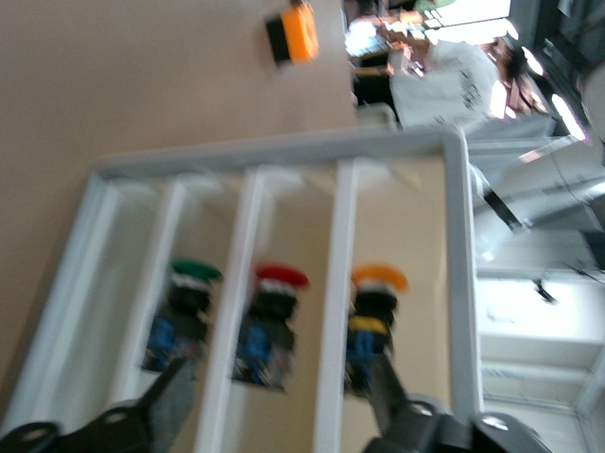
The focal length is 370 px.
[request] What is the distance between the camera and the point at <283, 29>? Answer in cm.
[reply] 60.1 cm
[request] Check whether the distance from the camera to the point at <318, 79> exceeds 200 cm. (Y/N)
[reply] N
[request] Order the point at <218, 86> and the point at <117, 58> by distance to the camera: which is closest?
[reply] The point at <117, 58>
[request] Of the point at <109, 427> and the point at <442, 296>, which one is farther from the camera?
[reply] The point at <442, 296>
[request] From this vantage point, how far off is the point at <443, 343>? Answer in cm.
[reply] 17.9 cm
